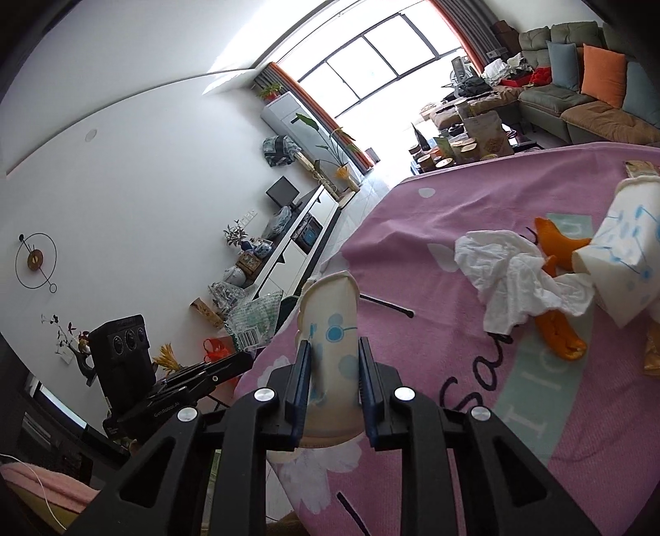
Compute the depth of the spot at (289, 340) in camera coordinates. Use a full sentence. Relative to the camera, the spot at (289, 340) sits at a depth of 0.30 m.
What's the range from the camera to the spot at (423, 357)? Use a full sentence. In camera coordinates, the spot at (423, 357) has a depth of 0.17 m.
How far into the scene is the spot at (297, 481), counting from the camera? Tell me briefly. The scene depth at the spot at (297, 481) is 0.15 m.
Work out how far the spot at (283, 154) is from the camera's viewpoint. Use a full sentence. Along the camera's viewing axis, the spot at (283, 154) is 2.78 m out.
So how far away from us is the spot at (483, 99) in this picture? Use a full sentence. The distance between the lens and the spot at (483, 99) is 1.40 m.
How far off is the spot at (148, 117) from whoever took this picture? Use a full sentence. In this image, the depth of the spot at (148, 117) is roughly 1.58 m.
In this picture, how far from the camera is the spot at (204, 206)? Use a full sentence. The range from the camera to the spot at (204, 206) is 1.96 m.
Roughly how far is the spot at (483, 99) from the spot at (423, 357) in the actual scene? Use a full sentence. The straight-line distance between the spot at (483, 99) and the spot at (423, 357) is 2.37 m.
